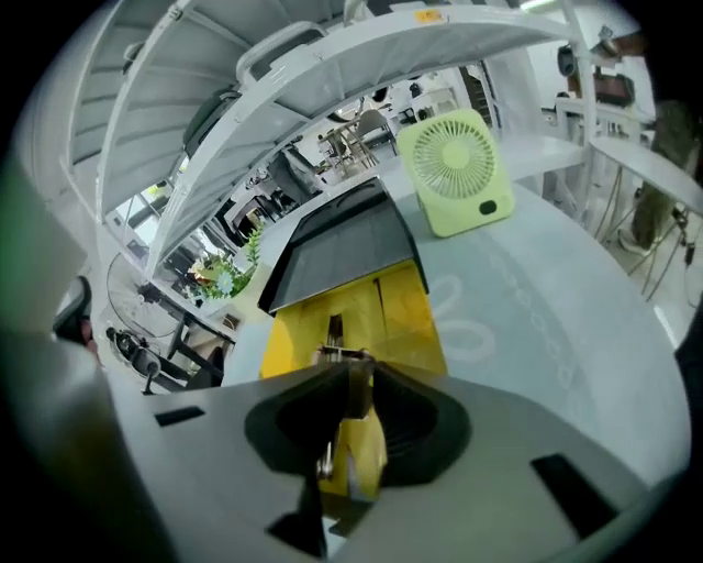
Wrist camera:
yellow container (x, y) = (400, 315)
Distance (the spot at (263, 307), the spot at (365, 310)) (cm) = 13.6
the spot at (326, 216) distance to camera (cm) = 29.6
